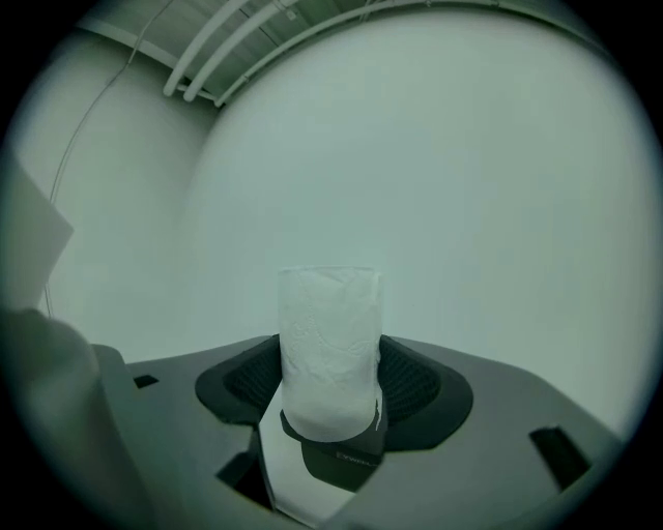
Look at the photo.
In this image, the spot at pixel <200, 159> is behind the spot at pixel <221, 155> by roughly 18.6 centimeters.
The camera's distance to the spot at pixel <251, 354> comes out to 6.1 centimeters.
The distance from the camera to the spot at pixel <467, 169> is 16.3 centimeters.
